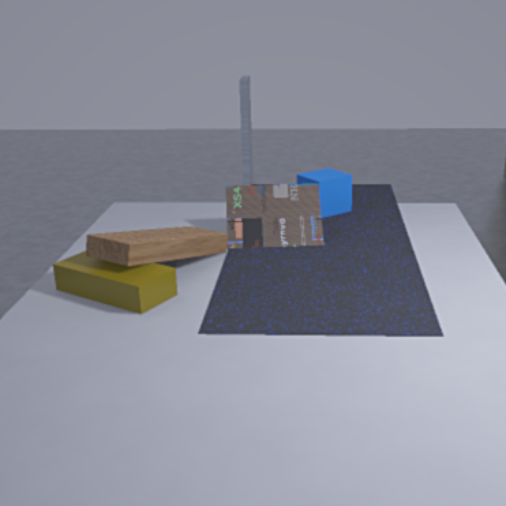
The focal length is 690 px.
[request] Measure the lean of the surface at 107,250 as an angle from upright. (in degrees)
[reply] 13
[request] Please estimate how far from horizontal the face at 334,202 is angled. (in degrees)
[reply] 90
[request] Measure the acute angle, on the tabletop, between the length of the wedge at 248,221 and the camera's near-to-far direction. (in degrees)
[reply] 89
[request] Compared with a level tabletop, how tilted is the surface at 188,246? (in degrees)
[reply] 89
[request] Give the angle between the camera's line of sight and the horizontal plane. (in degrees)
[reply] 21
